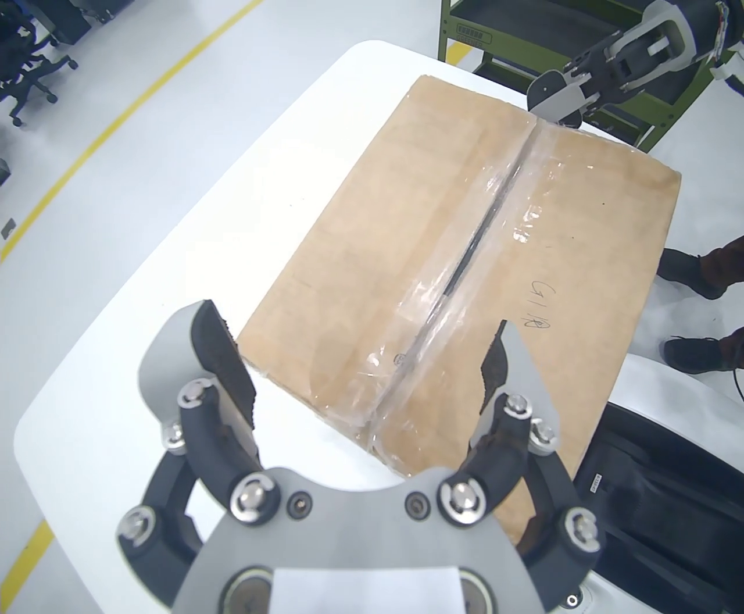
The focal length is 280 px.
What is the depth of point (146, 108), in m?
1.58
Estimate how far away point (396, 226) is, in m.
0.22
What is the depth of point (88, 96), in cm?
174.6
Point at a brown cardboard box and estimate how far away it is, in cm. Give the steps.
Position in the image: (564, 263)
Endpoints: (316, 222), (623, 357)
Apparent size = √((623 − 316)² + (357 − 222)²) = 335 px
Physical size ≈ 24.1 cm
Distance = focal length × physical size / apparent size = 280 × 24.1 / 335 = 20.1 cm
